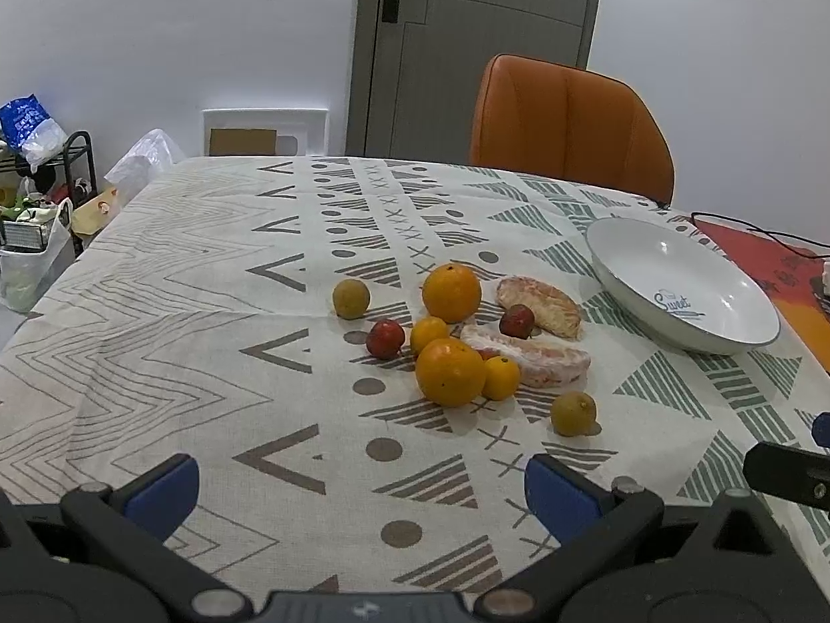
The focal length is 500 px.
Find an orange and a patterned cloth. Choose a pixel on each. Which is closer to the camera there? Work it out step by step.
Orange: pixel (452, 372), depth: about 26.0 cm
Patterned cloth: pixel (193, 332), depth: about 30.2 cm
Depths: 26.0 < 30.2
Closer: orange
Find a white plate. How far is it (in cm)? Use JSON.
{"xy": [692, 296], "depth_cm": 40.4}
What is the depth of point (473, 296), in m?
0.332
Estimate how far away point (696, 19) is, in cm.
93.5
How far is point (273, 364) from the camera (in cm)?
28.9
